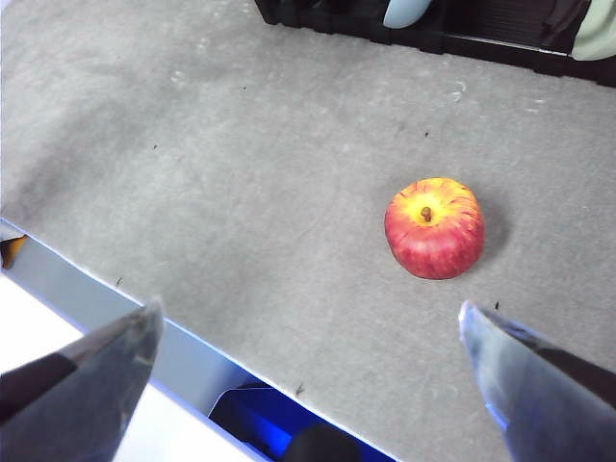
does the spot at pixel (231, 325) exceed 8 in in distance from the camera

yes

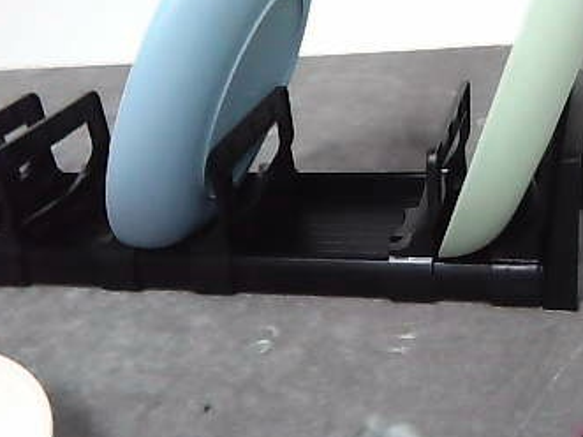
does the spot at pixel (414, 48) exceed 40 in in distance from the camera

no

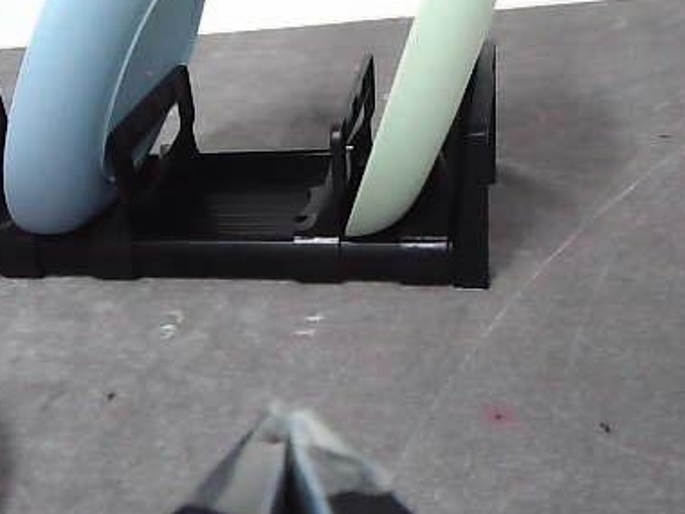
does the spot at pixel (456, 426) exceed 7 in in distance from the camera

yes

